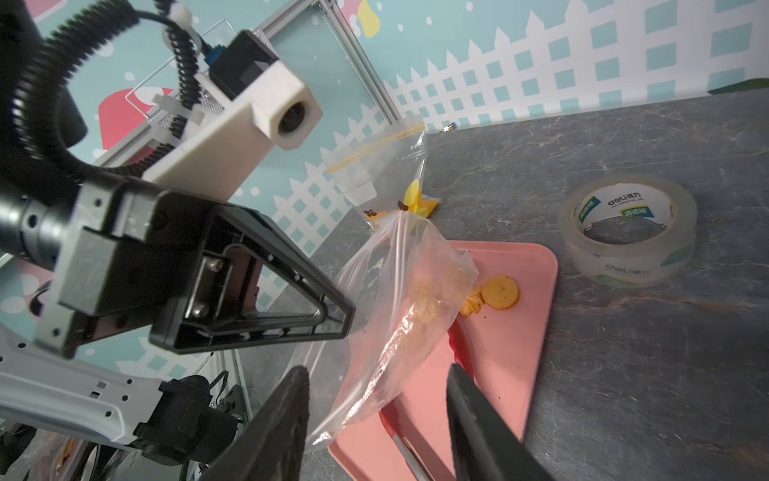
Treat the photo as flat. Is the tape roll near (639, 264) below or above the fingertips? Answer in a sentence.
In the photo, the tape roll near (639, 264) is above the fingertips.
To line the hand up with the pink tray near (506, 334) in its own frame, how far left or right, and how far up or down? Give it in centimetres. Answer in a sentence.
To center the pink tray near (506, 334) on the tool axis, the gripper moves 14.0 centimetres right and 13.9 centimetres down.
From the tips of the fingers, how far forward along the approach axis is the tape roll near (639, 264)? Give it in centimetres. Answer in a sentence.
Depth-wise, along the approach, the tape roll near (639, 264) lies in front of the fingers by 14.1 centimetres.
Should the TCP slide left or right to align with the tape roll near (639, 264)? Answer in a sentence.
The side of the gripper that the tape roll near (639, 264) is on is the right.
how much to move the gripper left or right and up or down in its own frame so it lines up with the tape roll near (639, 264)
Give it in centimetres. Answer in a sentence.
The sideways and vertical offset from the gripper's axis to the tape roll near (639, 264) is 23.0 centimetres right and 4.2 centimetres down.
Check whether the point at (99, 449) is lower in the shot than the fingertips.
Yes.
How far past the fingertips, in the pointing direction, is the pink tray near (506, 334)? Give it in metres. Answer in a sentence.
Along where the gripper points, the separation between its tips and the pink tray near (506, 334) is 0.158 metres.
